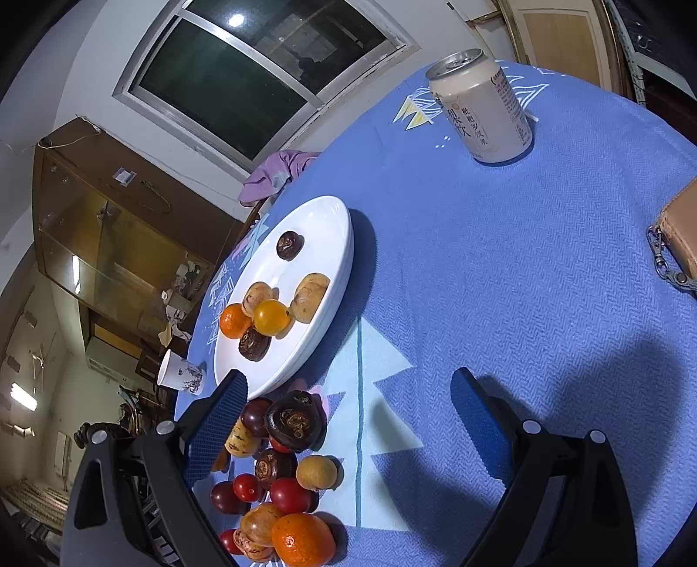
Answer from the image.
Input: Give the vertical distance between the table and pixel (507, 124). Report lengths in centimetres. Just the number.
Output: 3.5
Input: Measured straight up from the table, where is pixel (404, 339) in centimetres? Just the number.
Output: 0.0
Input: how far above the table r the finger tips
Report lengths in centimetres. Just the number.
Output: 4.8
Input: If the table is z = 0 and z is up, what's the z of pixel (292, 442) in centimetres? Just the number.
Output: 2.4
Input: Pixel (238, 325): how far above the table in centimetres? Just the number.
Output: 3.0
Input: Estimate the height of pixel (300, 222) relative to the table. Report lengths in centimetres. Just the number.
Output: 2.1
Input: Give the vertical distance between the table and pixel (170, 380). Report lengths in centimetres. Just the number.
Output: 6.1
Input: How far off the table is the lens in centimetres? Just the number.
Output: 14.3
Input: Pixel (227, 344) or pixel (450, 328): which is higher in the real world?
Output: pixel (227, 344)
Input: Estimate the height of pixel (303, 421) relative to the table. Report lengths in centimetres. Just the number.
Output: 1.8
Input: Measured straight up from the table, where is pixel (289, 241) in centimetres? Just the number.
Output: 2.3
